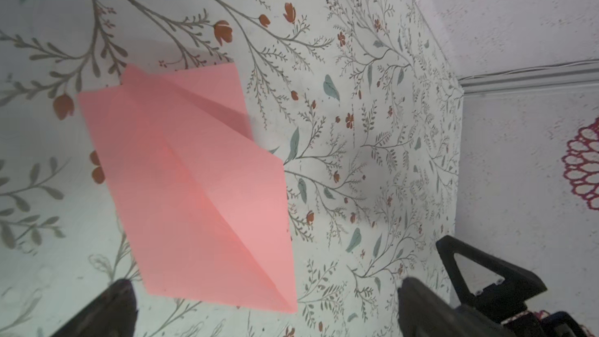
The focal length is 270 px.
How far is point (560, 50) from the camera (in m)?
0.54
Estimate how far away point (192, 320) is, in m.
0.17
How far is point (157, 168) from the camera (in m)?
0.15
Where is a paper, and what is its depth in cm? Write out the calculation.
Location: (196, 186)
Opposite edges: (161, 75), (239, 305)
Span in pixels = sqrt((239 - 161)**2 + (305 - 75)**2) = 243 px
True span ~ 15.4 cm
Distance = focal length * true span / span in pixels = 270 * 15.4 / 243 = 17.1 cm
